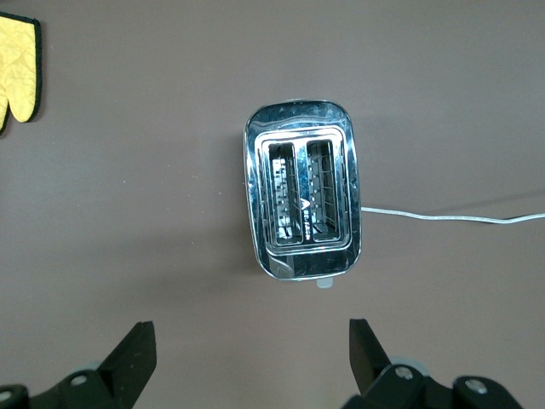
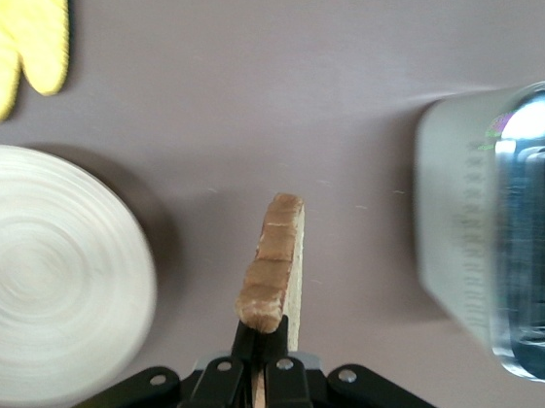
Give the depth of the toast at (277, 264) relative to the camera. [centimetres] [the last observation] 17.7 cm
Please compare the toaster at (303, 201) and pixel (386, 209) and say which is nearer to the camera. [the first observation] the toaster at (303, 201)
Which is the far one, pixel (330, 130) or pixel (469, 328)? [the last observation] pixel (330, 130)
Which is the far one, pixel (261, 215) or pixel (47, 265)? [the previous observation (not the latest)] pixel (47, 265)
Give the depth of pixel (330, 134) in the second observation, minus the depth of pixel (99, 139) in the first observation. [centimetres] -17.5 cm
